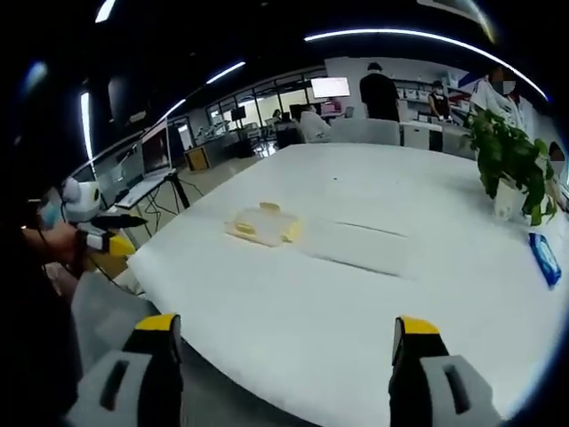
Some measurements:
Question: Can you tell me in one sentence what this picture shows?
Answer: A wide-angle view of a white table in an office, with a clear plastic-looking item with yellowish parts, a leafy plant and a blue packet on it, gripper fingers in the foreground and people in the background.

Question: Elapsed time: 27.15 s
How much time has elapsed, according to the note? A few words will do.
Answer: 27.15 seconds

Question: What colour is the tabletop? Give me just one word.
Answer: White

Question: Is the container seen at (264, 225) nearer to the point the photo was taken from than point (244, 262)?
Answer: no

Question: So how far away from us is point (405, 154) in this picture, in mm? Reply in plain English.
Answer: From the lens, point (405, 154) is about 727 millimetres away.

Question: Which of point (276, 113) and point (340, 141) is the camera farther from? Reply in plain English.
Answer: Checking point (276, 113) against point (340, 141), the farther from the camera turns out to be point (276, 113).

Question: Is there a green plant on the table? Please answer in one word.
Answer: Yes

